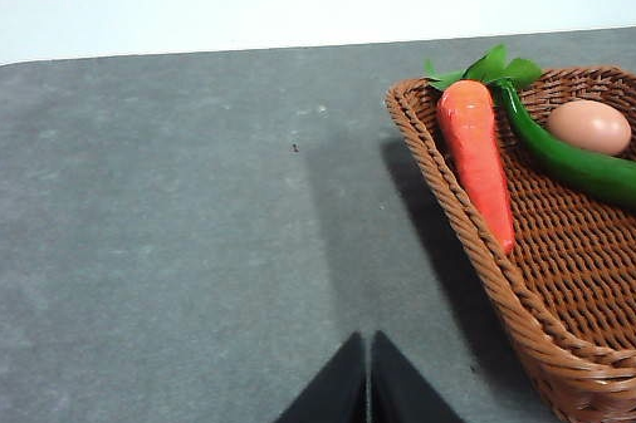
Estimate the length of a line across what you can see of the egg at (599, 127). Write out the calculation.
Real size ≈ 5.8 cm
Endpoints: (551, 112), (631, 138)
Size in the image = √((631 − 551)² + (138 − 112)²) = 84 px
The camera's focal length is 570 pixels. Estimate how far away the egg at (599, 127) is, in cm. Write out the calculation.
Distance = focal length × real size / size in the image = 570 × 5.8 / 84 = 39.4 cm
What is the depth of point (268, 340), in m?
0.293
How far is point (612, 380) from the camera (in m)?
0.190
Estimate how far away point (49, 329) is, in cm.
30.1
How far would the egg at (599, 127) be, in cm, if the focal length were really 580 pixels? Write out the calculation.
Distance = focal length × real size / size in the image = 580 × 5.8 / 84 = 40.0 cm
